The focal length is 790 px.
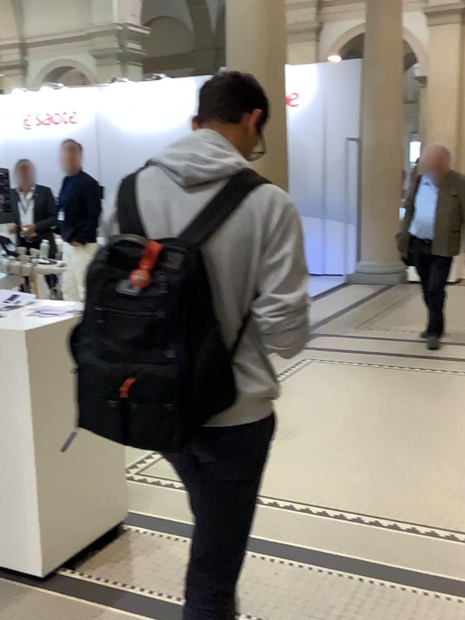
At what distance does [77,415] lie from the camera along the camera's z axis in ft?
5.60

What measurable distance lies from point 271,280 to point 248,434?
362 millimetres

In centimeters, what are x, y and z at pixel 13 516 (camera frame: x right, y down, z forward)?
(-84, 79, 300)

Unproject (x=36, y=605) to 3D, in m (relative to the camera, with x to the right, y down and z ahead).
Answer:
(-0.71, 1.07, 2.81)

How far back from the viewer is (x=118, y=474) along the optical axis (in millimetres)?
3434

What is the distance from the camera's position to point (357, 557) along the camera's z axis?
316cm

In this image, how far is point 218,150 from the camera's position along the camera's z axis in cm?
184

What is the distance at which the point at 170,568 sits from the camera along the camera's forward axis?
3119mm

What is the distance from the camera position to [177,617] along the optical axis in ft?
8.40

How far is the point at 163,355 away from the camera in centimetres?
163

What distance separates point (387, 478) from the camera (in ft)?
13.1

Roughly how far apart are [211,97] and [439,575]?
2031 millimetres

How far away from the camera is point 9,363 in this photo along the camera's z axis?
2.89 meters

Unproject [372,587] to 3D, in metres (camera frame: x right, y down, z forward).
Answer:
(0.52, 1.03, 2.93)
